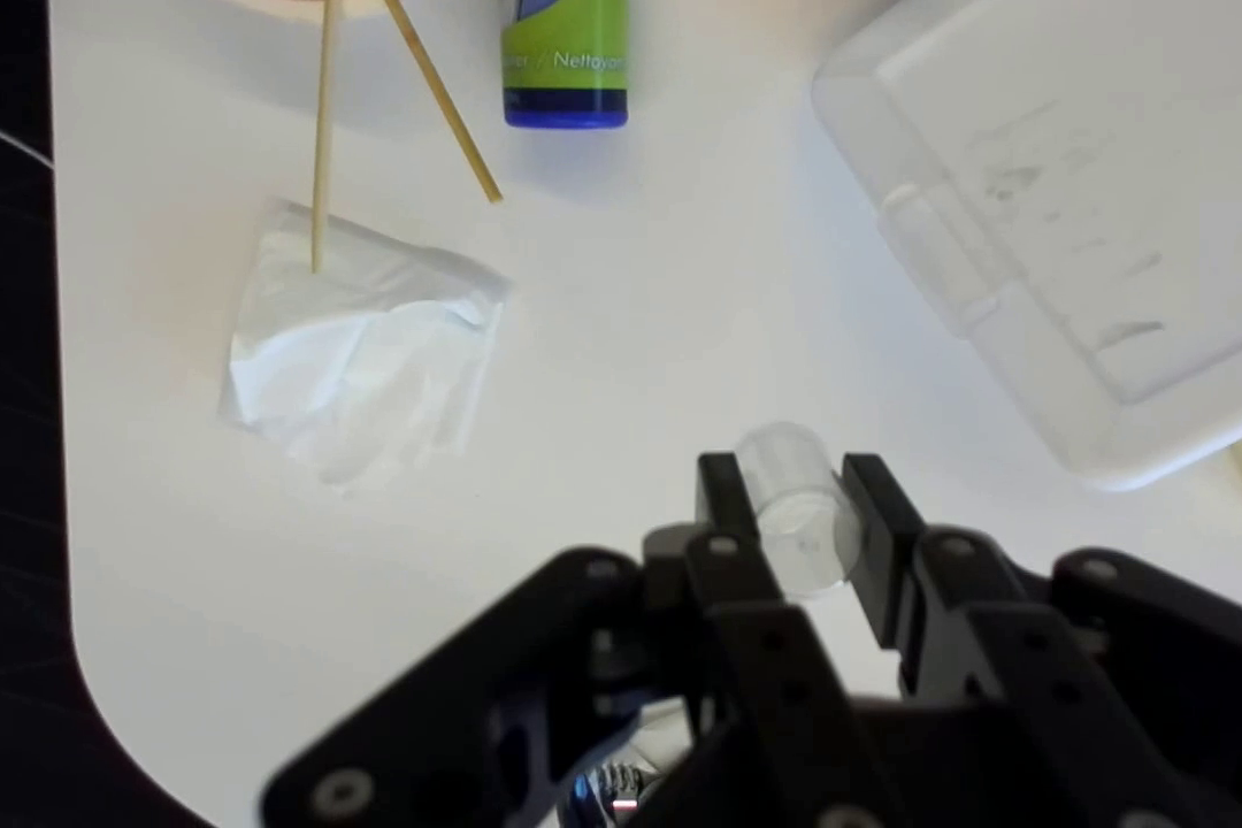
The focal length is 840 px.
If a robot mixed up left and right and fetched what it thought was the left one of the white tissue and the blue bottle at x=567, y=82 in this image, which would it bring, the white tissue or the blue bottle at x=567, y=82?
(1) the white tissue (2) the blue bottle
(2) the blue bottle

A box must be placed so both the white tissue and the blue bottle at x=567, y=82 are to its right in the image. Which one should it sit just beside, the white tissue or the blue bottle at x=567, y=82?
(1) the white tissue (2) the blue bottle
(1) the white tissue

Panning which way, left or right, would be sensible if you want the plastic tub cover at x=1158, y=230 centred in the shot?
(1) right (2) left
(1) right

